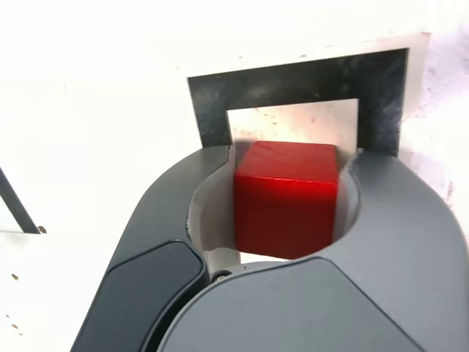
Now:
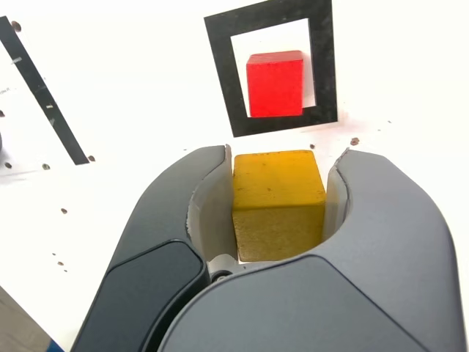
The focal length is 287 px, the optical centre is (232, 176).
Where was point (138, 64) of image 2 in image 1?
[95, 130]
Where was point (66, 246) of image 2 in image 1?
[20, 312]
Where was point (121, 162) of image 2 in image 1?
[77, 241]
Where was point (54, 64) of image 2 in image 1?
out of view
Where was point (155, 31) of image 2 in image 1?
[117, 89]
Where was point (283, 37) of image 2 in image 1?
[313, 122]
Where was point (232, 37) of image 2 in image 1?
[230, 112]
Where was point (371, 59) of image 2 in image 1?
[463, 175]
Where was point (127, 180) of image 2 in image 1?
[85, 261]
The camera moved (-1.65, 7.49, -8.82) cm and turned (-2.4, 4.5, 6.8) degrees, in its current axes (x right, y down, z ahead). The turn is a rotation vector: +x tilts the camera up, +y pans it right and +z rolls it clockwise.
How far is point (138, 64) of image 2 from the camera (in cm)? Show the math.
Same point in image 1: (95, 130)
Lens distortion: small
Corrected for the turn = (95, 130) rotated by (2.4, -4.5, -6.8) degrees = (60, 134)
Disparity in x = 60 − 138 = -78 px
Pixels from centre = 60 − 232 = -172 px
Depth = (focal length × move right − pixels from centre × move ahead) / disparity = (287 × (-1.65) − (-172) × (-8.82)) / (-78) = (-473.55 − 1517.04) / (-78) = -1990.59 / (-78) = 25.5 cm
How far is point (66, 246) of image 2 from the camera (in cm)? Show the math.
Same point in image 1: (20, 312)
Lens distortion: small
Corrected for the turn = (20, 312) rotated by (2.4, -4.5, -6.8) degrees = (6, 332)
Disparity in y = 332 − 246 = 86 px
Pixels from centre = 332 − 176 = 156 px
Depth = (focal length × move down − pixels from centre × move ahead) / disparity = (287 × 7.49 − 156 × (-8.82)) / 86 = (2149.63 − (-1375.92)) / 86 = 3525.55 / 86 = 41.0 cm
